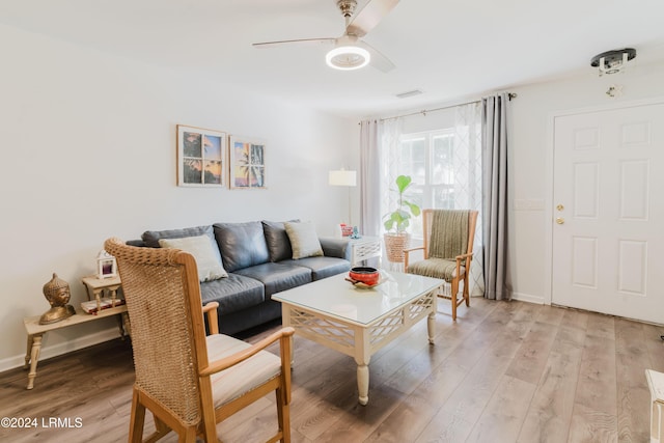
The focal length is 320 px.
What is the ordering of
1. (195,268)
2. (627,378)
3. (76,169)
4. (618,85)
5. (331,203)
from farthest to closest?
(331,203) → (618,85) → (76,169) → (627,378) → (195,268)

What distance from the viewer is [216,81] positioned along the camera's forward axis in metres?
3.30

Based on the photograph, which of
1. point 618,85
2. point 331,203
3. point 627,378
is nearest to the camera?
point 627,378

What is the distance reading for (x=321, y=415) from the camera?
1744 millimetres

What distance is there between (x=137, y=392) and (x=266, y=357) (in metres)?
0.53

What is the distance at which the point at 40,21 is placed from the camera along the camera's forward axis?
2143 mm

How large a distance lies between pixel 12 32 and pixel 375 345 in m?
3.19

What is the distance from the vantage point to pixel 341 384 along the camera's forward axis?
204cm

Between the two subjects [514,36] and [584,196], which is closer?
[514,36]

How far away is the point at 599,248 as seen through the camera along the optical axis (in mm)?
3178

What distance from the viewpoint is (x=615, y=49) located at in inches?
102

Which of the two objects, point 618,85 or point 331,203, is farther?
point 331,203

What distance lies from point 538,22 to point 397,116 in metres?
2.36

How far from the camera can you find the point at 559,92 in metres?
3.31

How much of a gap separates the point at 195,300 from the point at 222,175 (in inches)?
103

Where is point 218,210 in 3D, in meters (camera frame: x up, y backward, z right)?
(0.12, -3.43, -1.21)

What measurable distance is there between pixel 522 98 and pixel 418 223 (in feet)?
6.31

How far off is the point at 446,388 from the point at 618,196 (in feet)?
8.58

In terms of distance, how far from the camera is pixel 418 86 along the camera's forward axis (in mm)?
3486

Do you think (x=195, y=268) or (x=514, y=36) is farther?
(x=514, y=36)

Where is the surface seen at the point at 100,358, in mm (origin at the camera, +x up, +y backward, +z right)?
(-1018, -2389, -1723)

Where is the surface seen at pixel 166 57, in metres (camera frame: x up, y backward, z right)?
(1.39, -2.72, -1.40)

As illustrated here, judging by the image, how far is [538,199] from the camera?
3.48m
